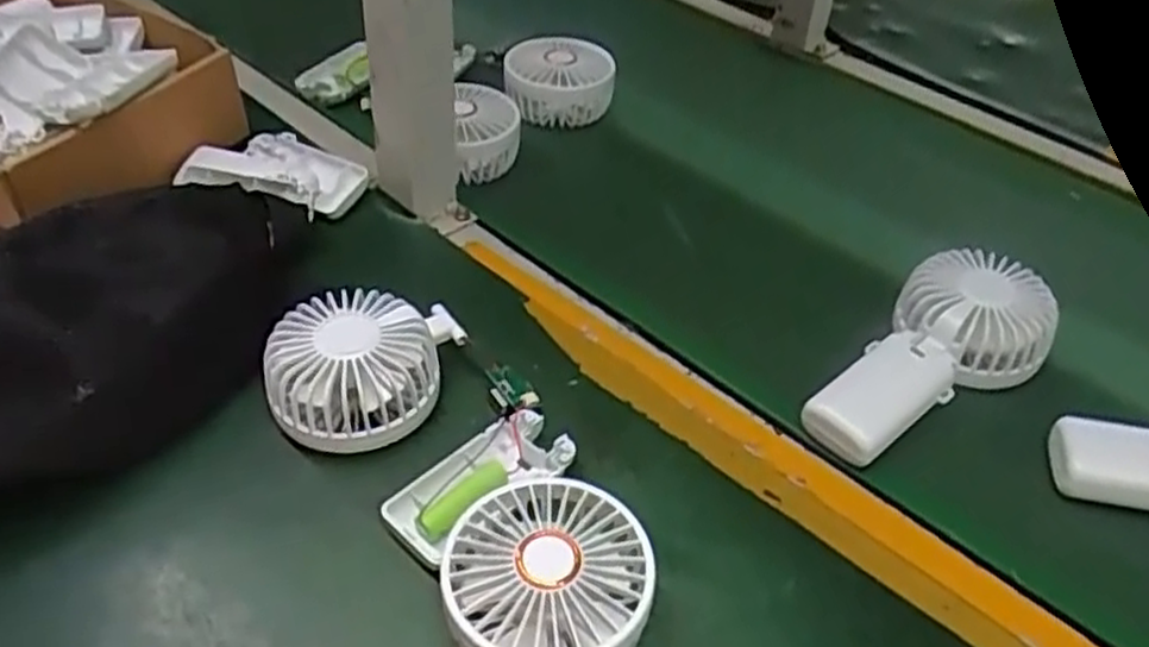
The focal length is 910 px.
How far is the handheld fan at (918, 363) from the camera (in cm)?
51.7
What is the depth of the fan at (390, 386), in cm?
46.2
